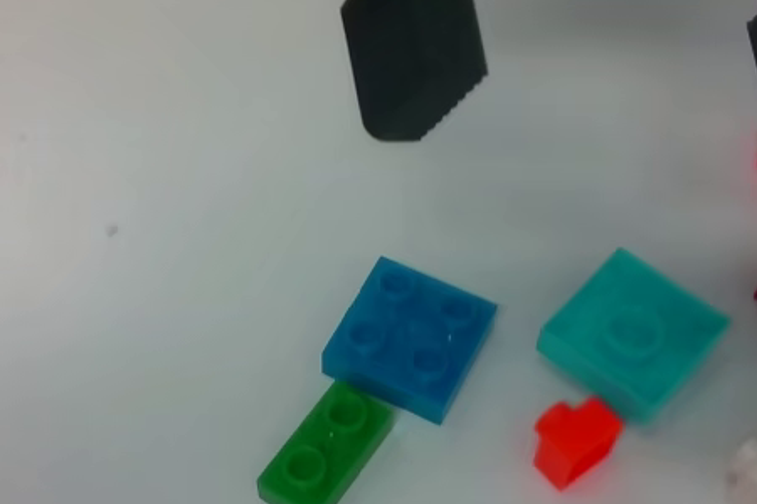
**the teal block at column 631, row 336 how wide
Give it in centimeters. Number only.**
3.2

